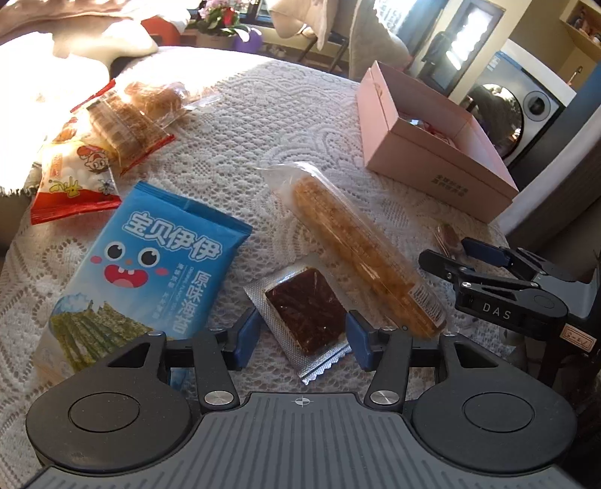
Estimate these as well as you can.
Operator: What depth does the camera see the dark bar located at (305, 310) at, in millimetres? Format: JSON
Robot: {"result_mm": 168}
Operator: Does the surface at (487, 117) fall at a range of less than 700 mm from the camera? Format: JSON
Robot: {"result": false}
Operator: In terms of distance to the camera, which is greater: the surface at (357, 152) or the surface at (501, 146)? Format: JSON
Robot: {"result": "surface at (501, 146)"}
Operator: what is distance of the surface at (460, 316) to the camera
(Unit: millimetres) Format: JSON
Robot: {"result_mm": 219}
Operator: What is the distance between the camera and the surface at (494, 96), in millimetres? Format: JSON
Robot: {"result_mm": 1239}
Operator: Estimate the camera's range to the surface at (526, 269). (Unit: millimetres) Format: JSON
Robot: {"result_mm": 198}
Operator: Determine whether the surface at (370, 141) is located at a distance greater than 100 mm from the camera. Format: JSON
Robot: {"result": true}
